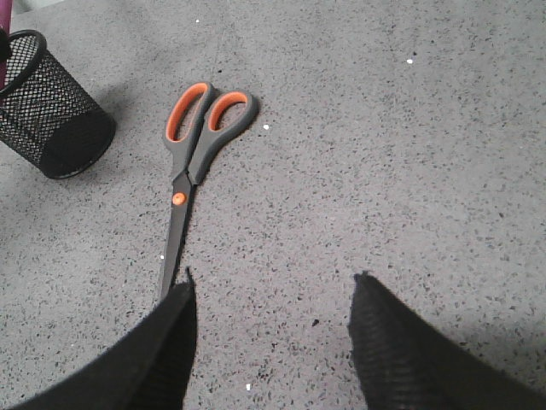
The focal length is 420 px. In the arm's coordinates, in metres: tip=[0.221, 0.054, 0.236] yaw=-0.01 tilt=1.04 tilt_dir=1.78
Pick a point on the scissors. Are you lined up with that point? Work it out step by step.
Scissors: pixel (194, 149)
Spot straight below the gripper: (367, 395)
Gap right in the picture ≈ -0.106 m
Gap up in the picture ≈ 0.189 m
Picture right, in the arm's axes = (cos(yaw), sin(yaw)) = (cos(-0.01), sin(-0.01)) = (1.000, -0.010)
Picture up, in the arm's axes = (-sin(yaw), cos(yaw)) = (0.010, 1.000)
Move = gap right · picture right + gap up · picture up = -0.106 · (1.000, -0.010) + 0.189 · (0.010, 1.000) = (-0.104, 0.190) m
New position = tip + move = (0.221, 0.054) + (-0.104, 0.190) = (0.117, 0.244) m
Length of the move = √((-0.104)² + 0.190²) = 0.217 m
Lined up (within 0.02 m)? 0.217 ≥ 0.02, so no
